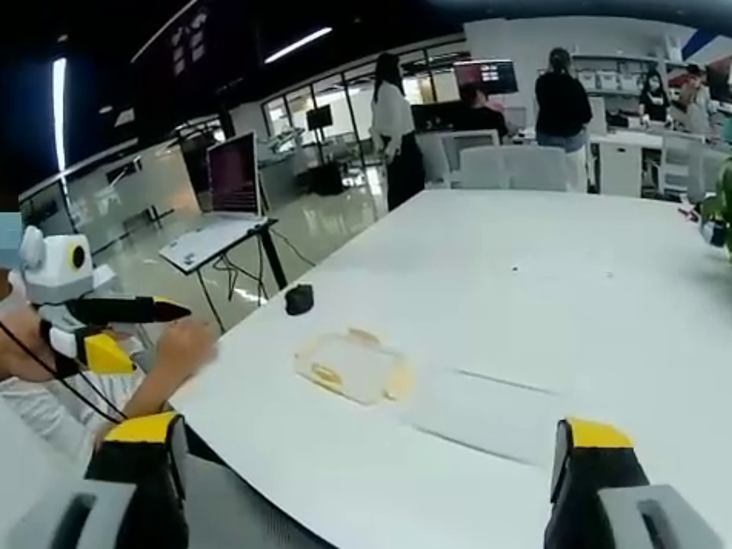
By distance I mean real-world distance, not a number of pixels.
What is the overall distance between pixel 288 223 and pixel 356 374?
3732mm

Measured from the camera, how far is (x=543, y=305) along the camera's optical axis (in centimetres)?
50.3

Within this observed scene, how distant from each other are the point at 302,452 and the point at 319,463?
0.029 metres

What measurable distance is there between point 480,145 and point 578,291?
1.692 meters

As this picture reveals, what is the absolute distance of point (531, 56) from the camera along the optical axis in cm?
352.5

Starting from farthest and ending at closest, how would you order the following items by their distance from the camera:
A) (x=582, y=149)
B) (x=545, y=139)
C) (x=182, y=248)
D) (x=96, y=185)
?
(x=96, y=185), (x=545, y=139), (x=582, y=149), (x=182, y=248)

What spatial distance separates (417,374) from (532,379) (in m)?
0.164

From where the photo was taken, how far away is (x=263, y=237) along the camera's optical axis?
99.6 cm

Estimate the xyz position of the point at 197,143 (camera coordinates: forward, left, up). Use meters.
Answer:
(4.698, 2.890, 2.216)

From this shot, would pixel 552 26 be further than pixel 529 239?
Yes

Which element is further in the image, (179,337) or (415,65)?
(415,65)

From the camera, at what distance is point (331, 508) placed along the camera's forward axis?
11.22 inches

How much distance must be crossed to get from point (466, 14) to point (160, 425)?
5.627 m

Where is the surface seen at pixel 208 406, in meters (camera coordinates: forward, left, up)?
(0.456, 0.256, -0.219)

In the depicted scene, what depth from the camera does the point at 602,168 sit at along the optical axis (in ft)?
6.583

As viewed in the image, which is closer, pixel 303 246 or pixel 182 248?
pixel 182 248

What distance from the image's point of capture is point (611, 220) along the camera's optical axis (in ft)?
2.316

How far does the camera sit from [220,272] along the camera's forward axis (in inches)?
119.15

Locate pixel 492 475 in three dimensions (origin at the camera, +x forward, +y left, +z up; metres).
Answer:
(0.280, -0.135, -0.217)

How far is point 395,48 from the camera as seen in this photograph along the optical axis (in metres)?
4.455

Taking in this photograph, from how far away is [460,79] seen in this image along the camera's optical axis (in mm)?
2512

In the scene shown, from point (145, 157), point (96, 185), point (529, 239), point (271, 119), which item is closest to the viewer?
point (529, 239)

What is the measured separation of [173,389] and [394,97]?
222.2cm
